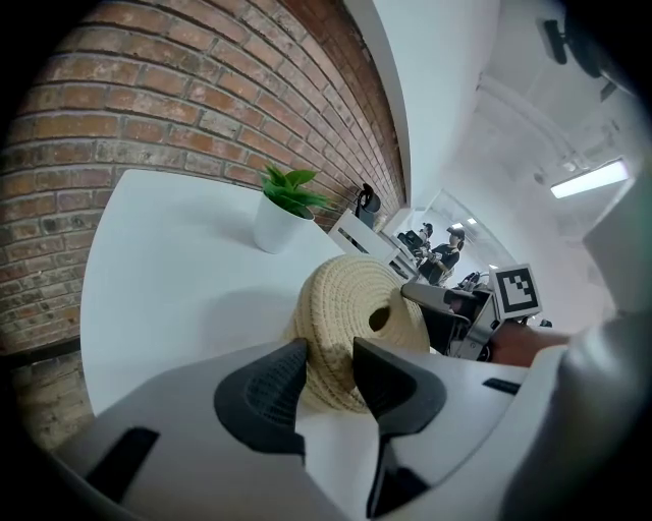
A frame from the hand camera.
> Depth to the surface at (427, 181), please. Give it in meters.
1.928 meters
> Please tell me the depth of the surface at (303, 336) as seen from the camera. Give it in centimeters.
11.1 centimeters
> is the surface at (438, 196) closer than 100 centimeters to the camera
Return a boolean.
false
